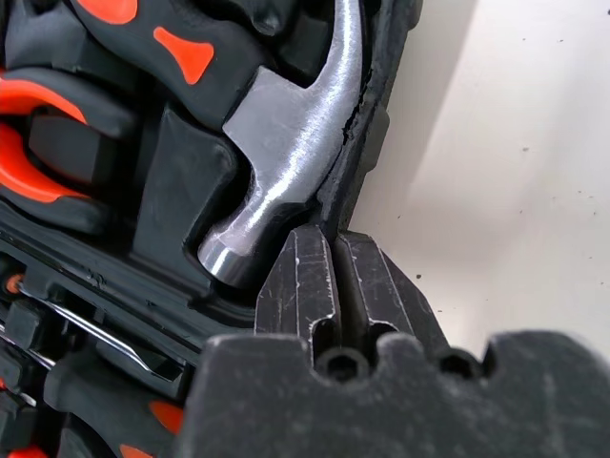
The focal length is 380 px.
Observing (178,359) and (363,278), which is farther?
(178,359)

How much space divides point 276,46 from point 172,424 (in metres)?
0.133

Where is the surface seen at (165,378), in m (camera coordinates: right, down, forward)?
(-0.048, 0.054, 0.134)

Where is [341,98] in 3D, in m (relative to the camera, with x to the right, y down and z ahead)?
(0.011, -0.034, 0.101)

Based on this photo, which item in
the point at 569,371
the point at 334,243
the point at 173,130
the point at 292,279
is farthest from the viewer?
the point at 173,130

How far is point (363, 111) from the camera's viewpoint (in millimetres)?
105

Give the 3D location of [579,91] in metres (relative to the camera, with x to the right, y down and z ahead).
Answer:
(0.081, -0.039, 0.108)

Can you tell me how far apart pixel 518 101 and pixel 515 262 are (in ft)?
0.161

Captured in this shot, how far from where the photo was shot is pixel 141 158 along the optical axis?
0.144 m

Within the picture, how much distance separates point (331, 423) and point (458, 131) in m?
0.103

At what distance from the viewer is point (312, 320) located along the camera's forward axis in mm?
62

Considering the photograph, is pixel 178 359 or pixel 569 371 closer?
pixel 569 371

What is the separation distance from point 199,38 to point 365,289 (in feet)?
0.299

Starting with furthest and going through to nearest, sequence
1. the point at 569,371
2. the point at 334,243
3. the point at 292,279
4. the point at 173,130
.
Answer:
the point at 173,130, the point at 334,243, the point at 292,279, the point at 569,371

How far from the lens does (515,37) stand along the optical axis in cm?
11.2

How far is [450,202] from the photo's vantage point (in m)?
0.120

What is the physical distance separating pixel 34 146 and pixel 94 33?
0.162 ft

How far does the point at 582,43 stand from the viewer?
0.352 feet

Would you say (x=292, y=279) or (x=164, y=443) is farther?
(x=164, y=443)

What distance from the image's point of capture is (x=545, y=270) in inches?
4.42

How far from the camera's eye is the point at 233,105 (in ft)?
0.371

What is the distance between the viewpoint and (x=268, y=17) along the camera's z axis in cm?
10.8

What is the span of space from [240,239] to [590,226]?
102 millimetres
